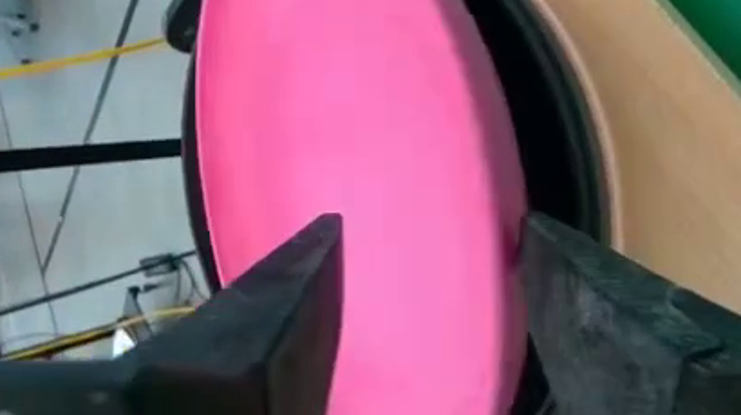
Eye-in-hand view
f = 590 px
Query: For alignment with the pale pink plate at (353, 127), what lateral step should the arm take? In inches, please. Tell me briefly.
Result: About 0.8 inches left, I think.
Query: For this image, determine the depth of the pale pink plate. In inches, please. Tell me briefly.
Result: 7.0 inches from the camera.
